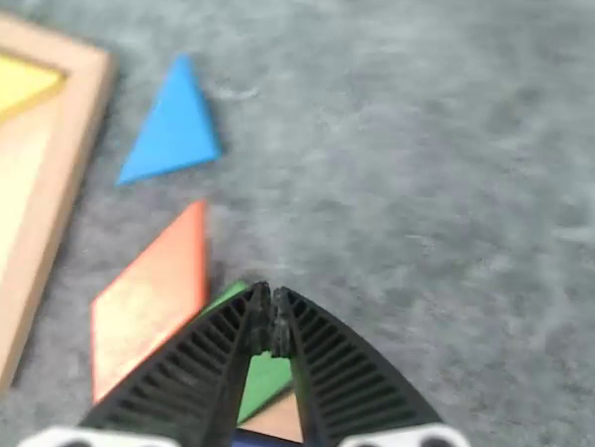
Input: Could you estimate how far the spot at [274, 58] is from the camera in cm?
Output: 15.6
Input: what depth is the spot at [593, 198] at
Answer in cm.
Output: 15.9
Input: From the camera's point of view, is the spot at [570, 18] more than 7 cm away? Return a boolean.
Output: True
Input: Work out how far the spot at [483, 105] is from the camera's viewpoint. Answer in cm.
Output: 15.8
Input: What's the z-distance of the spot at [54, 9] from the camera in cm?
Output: 15.4
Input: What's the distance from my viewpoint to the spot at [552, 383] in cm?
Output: 16.1
